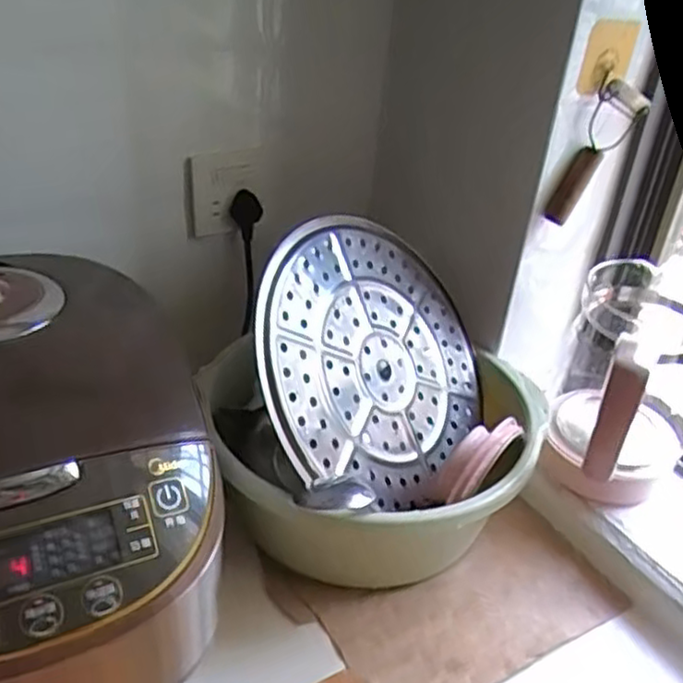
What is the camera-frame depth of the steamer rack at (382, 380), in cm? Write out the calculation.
Edge pixels: (378, 225), (380, 509)
Real size across the view ≈ 25.0 cm
Size in the image = √((380 − 378)² + (509 − 225)²) = 284 px
Focal length ≈ 720 px
Depth = focal length × real size / size in the image = 720 × 25.0 / 284 = 63.4 cm
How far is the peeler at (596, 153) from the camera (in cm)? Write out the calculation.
Edge pixels: (627, 82), (561, 226)
Real size across the view ≈ 14.2 cm
Size in the image = √((627 − 561)² + (226 − 82)²) = 158 px
Depth = focal length × real size / size in the image = 720 × 14.2 / 158 = 64.7 cm
